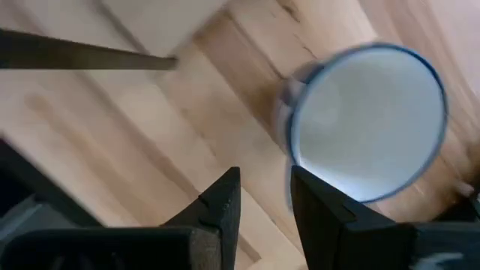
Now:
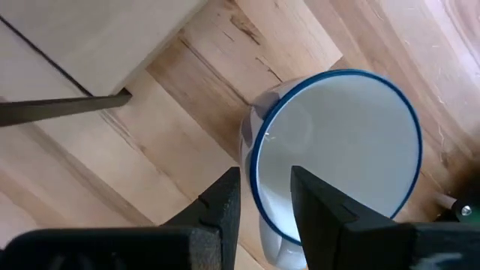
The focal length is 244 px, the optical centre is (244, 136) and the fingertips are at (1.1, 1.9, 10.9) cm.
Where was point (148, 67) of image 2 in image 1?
[194, 38]
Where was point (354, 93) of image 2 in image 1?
[386, 70]
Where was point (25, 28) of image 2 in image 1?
out of view
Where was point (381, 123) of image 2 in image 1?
[409, 99]
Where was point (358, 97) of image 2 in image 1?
[391, 73]
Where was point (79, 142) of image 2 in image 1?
[127, 98]
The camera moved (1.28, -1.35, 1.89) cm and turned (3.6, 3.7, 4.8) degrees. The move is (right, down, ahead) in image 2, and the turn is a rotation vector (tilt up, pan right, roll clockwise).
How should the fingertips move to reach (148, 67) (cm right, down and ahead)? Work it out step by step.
Same point in image 1: (194, 38)
Lens distortion: small
With the camera's turn undone = (194, 38) rotated by (-3.6, -3.7, -4.8) degrees = (171, 59)
Parallax in x = 171 - 148 = 23 px
Pixels from centre = 171 - 244 = -73 px
Depth = (focal length * move right - pixels from centre * move ahead) / parallax = (244 * 1.28 - (-73) * 1.89) / 23 = (312.32 - (-137.97)) / 23 = 450.29 / 23 = 19.6 cm
Right of the camera = (x - centre x) * depth / focal length = (148 - 244) * 19.6 / 244 = -7.7 cm
Down from the camera = (y - centre y) * depth / focal length = (67 - 136) * 19.6 / 244 = -5.5 cm
From the fingertips = (right, down, depth) - fingertips = (-7.7, -5.5, 19.6) - (1.1, 1.9, 10.9) = (-8.8, -7.4, 8.7) cm
Is that point where the fingertips would close? no
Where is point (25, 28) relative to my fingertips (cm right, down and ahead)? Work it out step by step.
Same point in image 1: out of view, so can't triangulate
Depth ≈ 13.4 cm
Right of the camera ≈ -12.2 cm
Down from the camera ≈ -6.0 cm
From the fingertips = (right, down, depth) - fingertips = (-12.2, -6.0, 13.4) - (1.1, 1.9, 10.9) = (-13.3, -7.9, 2.5) cm
Is that point where the fingertips would close? no
